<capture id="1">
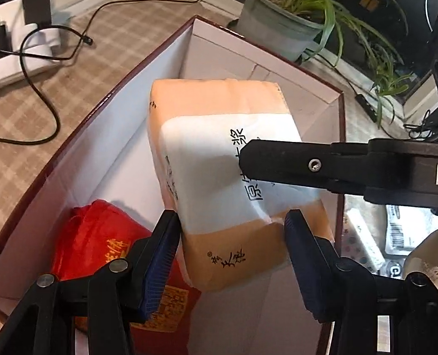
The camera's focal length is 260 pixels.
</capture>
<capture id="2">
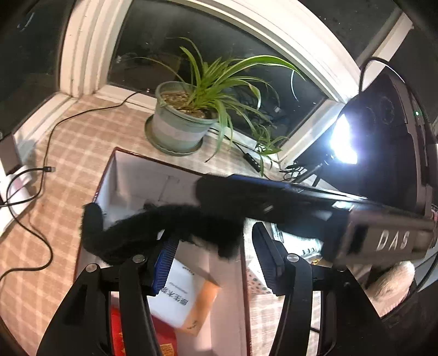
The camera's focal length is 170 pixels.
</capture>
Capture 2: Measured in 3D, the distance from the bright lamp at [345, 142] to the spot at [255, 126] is 25.3cm.
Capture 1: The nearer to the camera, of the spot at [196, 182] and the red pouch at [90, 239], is the spot at [196, 182].
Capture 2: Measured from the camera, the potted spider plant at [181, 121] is 29.2cm away.
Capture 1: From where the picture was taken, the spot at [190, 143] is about 11.6cm away.
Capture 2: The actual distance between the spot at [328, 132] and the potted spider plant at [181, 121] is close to 45.9cm.
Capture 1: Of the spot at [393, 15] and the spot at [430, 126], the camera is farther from the spot at [430, 126].
